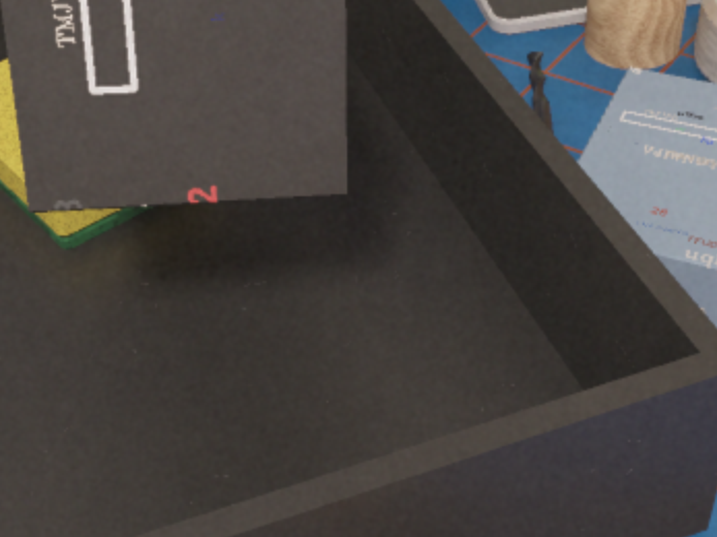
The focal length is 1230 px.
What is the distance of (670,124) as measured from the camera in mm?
493

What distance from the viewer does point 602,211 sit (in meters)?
0.385

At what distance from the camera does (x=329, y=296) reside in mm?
469

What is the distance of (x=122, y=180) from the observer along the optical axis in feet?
1.132

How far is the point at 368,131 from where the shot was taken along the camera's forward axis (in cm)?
54.8

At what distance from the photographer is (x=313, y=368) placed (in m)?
0.441

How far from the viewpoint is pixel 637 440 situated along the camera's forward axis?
33.6 cm
